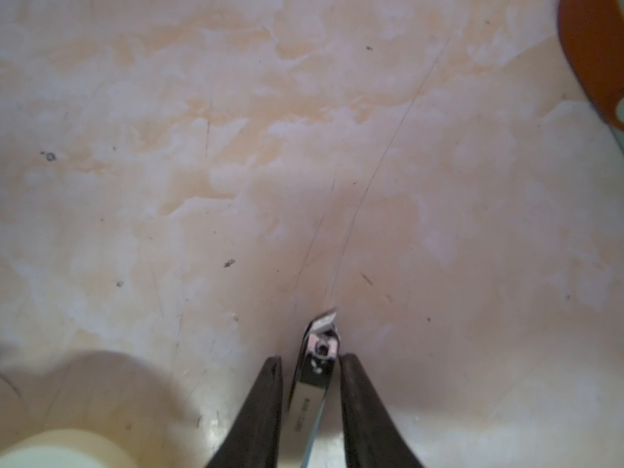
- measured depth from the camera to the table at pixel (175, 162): 3.9 inches
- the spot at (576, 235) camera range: 4.1 inches
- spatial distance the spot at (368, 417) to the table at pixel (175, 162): 3.9 inches
